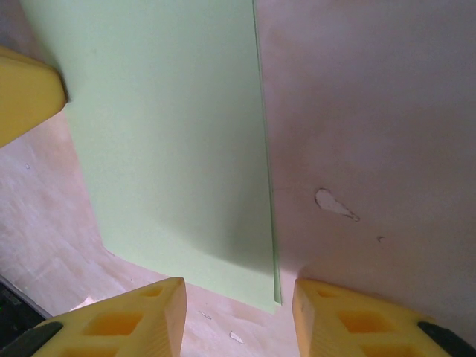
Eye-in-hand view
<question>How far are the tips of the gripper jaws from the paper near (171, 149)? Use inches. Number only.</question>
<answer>2.0</answer>
